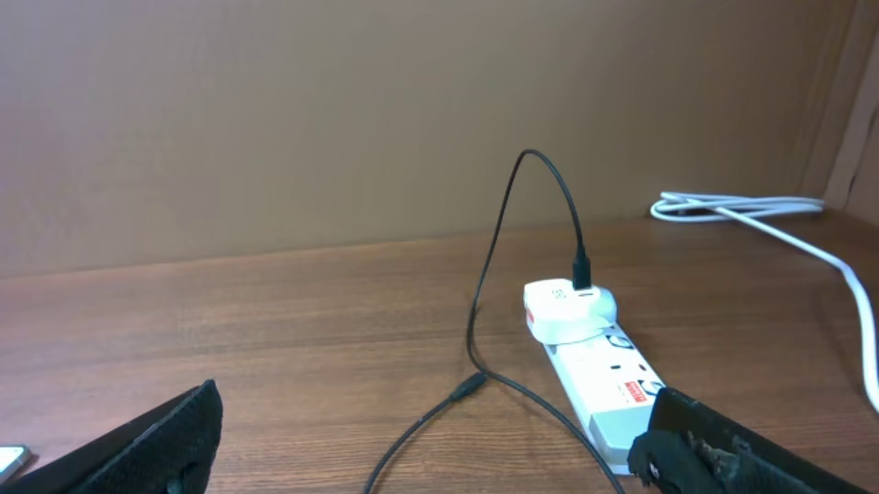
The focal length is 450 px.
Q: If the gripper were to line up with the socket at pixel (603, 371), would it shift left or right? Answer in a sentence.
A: The lateral correction needed for the socket at pixel (603, 371) is to the right.
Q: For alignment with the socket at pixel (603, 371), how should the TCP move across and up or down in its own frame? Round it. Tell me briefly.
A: It's 5 in to the right and 6 in down.
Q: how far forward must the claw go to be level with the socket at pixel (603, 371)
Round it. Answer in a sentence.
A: The approach-axis offset between the TCP and the socket at pixel (603, 371) is 7 in.
